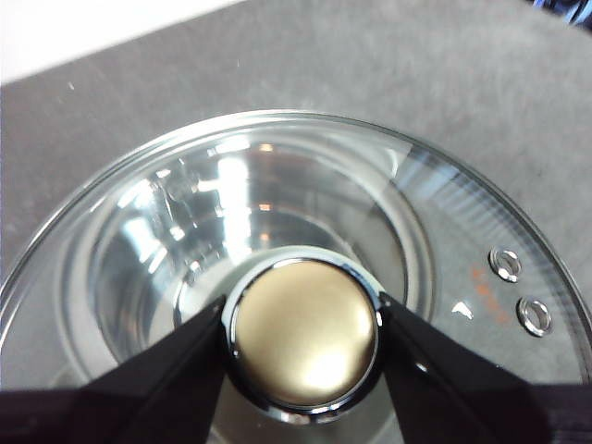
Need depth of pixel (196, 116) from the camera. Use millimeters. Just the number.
530

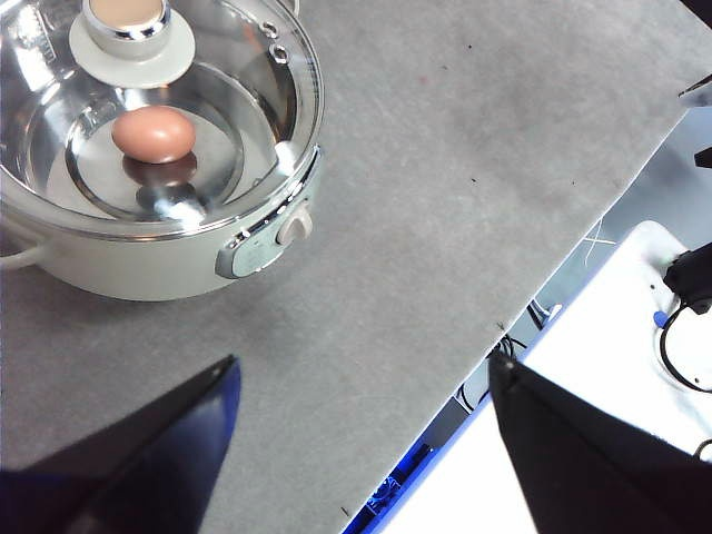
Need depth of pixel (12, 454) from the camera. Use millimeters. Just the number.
358

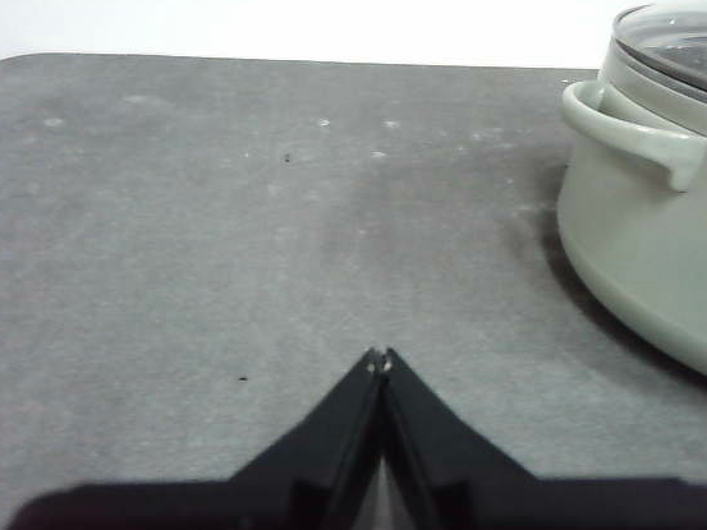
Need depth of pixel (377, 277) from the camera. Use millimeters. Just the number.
349

